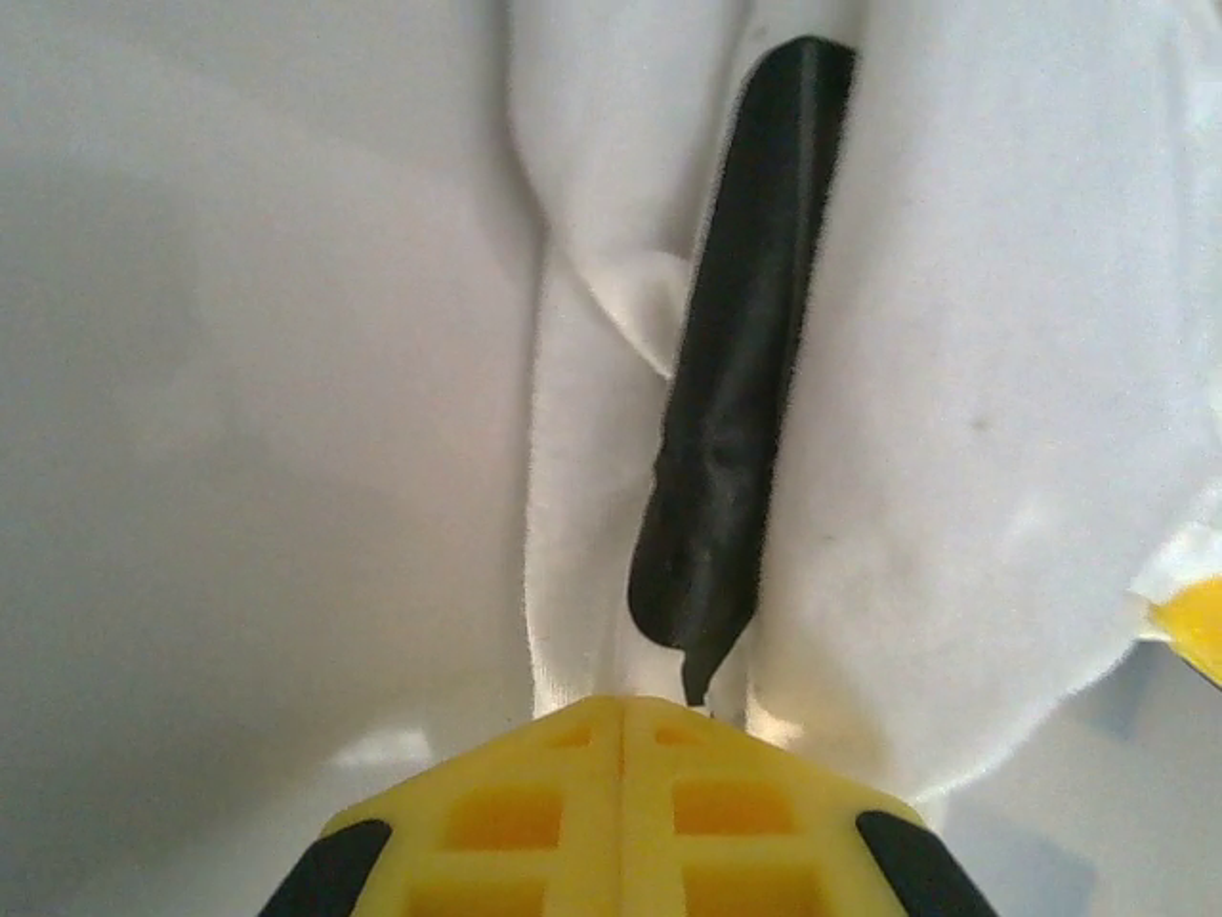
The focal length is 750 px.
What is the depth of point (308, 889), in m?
0.055
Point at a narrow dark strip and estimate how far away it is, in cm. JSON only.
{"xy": [745, 383], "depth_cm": 8.9}
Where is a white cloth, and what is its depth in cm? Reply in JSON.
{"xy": [955, 423], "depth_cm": 9.6}
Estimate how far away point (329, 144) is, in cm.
7.7
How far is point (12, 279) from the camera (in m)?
0.064
